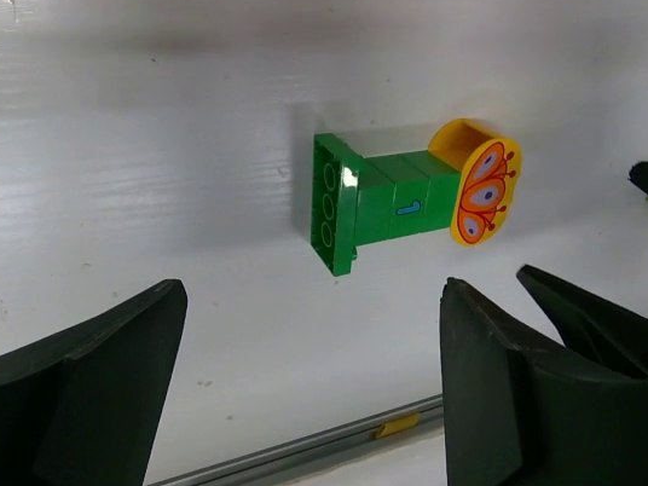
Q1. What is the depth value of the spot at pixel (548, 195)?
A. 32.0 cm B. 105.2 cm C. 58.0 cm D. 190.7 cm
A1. A

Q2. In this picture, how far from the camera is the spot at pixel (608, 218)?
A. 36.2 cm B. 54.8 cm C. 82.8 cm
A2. A

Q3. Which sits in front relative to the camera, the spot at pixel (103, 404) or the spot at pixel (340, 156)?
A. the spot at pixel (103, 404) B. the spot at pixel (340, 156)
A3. A

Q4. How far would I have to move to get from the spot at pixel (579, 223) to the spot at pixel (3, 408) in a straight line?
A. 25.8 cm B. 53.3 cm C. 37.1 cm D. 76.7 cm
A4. C

